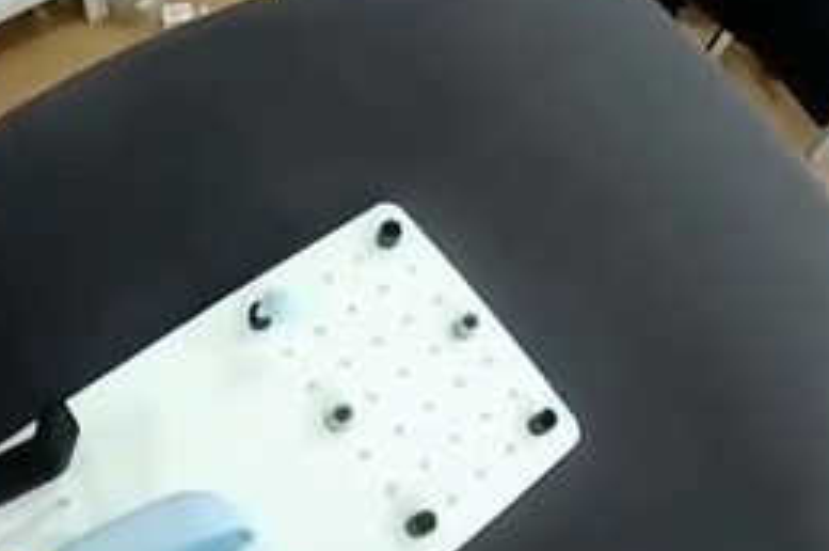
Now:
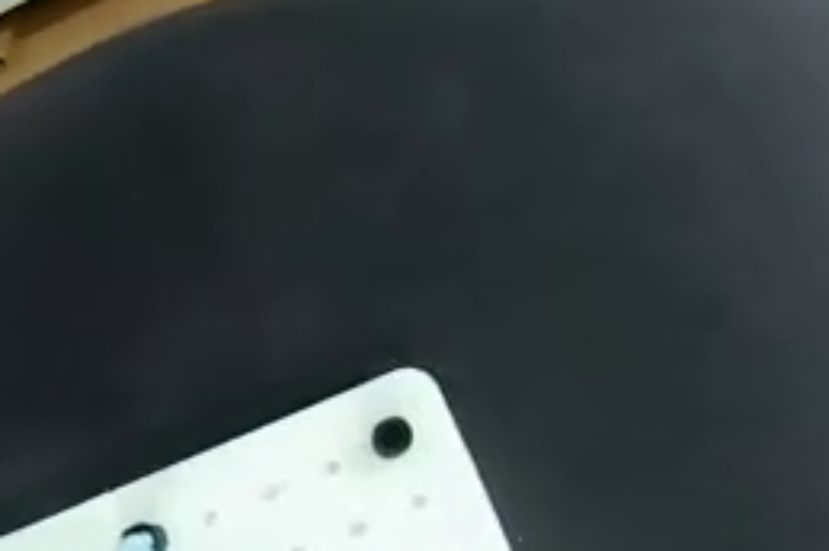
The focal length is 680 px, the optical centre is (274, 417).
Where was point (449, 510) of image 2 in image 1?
[431, 271]
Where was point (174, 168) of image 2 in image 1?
[206, 118]
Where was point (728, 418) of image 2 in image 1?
[569, 212]
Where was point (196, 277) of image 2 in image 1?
[242, 175]
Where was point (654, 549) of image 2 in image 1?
[551, 282]
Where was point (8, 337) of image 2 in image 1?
[116, 227]
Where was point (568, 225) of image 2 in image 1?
[449, 126]
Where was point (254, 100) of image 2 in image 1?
[246, 78]
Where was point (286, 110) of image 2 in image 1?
[268, 82]
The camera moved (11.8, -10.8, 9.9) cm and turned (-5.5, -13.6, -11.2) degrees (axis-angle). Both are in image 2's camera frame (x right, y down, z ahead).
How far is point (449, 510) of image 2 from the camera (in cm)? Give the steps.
In image 1: (431, 271)
Lens distortion: small
Corrected for the turn = (431, 271) rotated by (5.5, 13.6, 11.2) degrees = (657, 238)
Disparity in y = 238 - 510 = -272 px
Pixels from centre = 238 - 417 = -179 px
Depth = (focal length · move down - pixels from centre · move ahead) / disparity = (680 · (-10.8) - (-179) · 9.9) / (-272) = (-7344 - (-1772.1)) / (-272) = -5571.9 / (-272) = 20.5 cm
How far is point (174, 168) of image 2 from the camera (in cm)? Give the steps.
In image 1: (206, 118)
Lens distortion: too large to triangulate
Depth by eye ≈ 23.7 cm
